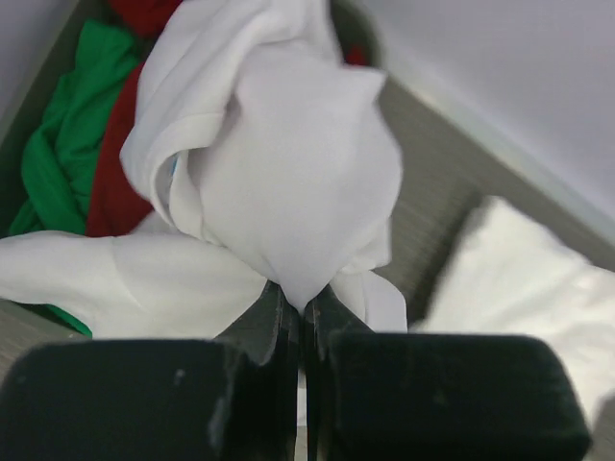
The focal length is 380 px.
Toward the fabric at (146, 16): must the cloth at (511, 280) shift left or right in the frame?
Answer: Left
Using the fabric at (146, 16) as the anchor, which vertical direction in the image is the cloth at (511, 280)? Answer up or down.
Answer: Down
